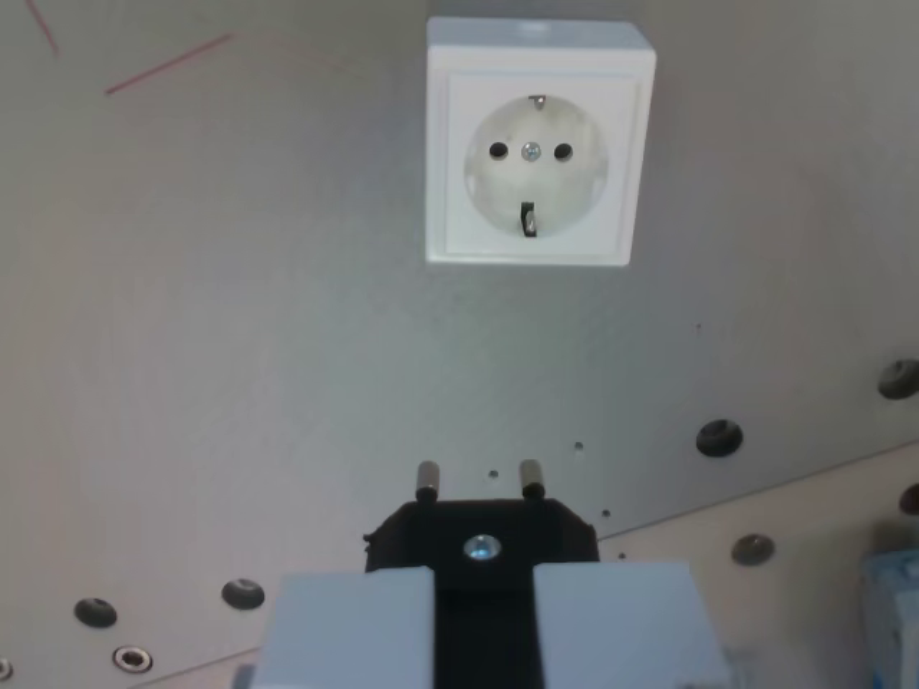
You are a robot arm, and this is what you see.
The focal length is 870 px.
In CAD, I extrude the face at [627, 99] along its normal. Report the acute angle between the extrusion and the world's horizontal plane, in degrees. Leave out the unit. 84
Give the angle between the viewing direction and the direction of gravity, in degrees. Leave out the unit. 27
